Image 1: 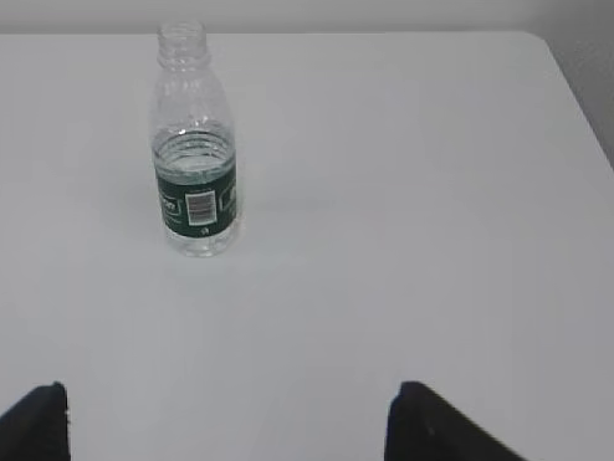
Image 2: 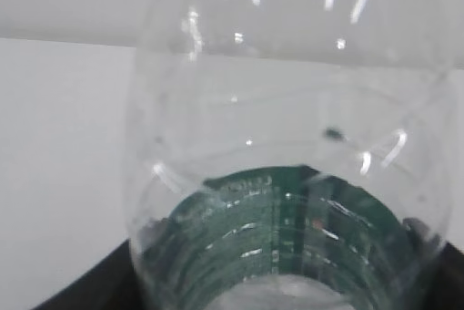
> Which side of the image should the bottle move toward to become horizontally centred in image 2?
left
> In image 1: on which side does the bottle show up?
left
